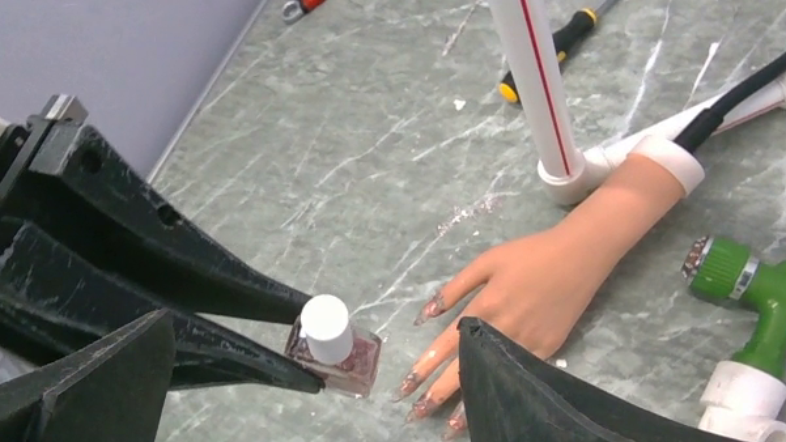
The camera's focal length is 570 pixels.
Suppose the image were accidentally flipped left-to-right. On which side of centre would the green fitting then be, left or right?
left
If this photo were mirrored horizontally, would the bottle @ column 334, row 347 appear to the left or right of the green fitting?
right
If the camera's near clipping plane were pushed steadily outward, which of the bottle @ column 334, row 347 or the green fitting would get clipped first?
the bottle
